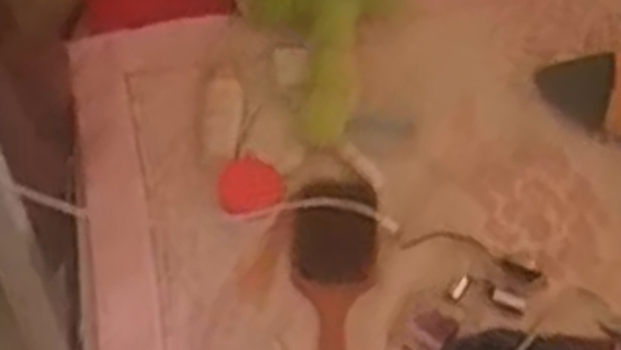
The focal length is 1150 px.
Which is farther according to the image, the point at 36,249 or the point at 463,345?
the point at 36,249

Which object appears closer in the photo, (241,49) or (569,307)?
(569,307)

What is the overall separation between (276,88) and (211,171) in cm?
10.6

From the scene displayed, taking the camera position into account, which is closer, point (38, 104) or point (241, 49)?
point (38, 104)

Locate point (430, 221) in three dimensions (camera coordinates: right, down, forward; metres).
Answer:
(0.114, 0.044, 1.095)

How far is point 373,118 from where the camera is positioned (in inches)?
45.38

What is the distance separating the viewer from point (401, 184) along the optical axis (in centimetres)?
111.7

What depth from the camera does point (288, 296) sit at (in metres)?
1.065

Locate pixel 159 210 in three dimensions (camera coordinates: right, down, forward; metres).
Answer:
(-0.146, 0.034, 1.118)

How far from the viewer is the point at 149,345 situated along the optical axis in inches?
40.73

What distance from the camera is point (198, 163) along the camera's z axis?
3.764ft

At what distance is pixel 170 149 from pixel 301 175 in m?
0.140

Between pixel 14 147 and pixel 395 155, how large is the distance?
1.196 feet

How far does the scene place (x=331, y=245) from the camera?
42.78 inches

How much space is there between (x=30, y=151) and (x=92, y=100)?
11.1cm

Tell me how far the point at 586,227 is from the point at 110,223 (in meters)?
0.452

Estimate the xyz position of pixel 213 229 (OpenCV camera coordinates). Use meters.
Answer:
(-0.092, 0.052, 1.103)

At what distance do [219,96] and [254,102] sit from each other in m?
0.037

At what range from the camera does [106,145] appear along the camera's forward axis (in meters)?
1.155

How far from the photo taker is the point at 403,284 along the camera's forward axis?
41.69 inches

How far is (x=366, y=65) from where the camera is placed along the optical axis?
3.876 ft
